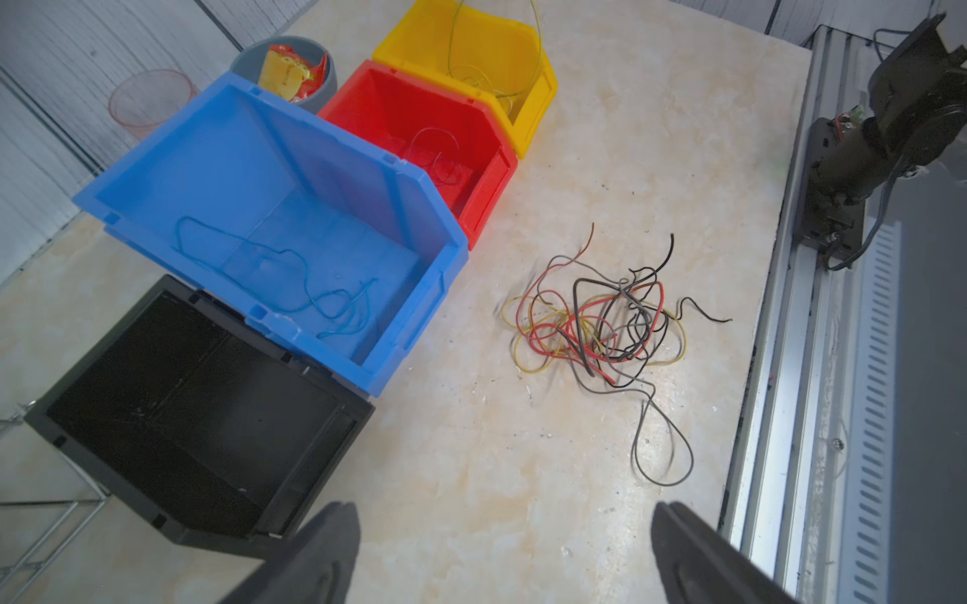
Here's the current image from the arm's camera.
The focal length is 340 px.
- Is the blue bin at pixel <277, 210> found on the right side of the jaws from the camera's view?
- no
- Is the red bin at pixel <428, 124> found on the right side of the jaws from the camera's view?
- no
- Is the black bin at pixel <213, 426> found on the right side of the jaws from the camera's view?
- no
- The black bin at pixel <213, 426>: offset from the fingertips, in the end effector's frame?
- left: 9.6 inches, down: 4.7 inches, forward: 6.2 inches
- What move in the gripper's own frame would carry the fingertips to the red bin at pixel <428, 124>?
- left: 2.8 inches, up: 3.9 inches, forward: 14.0 inches
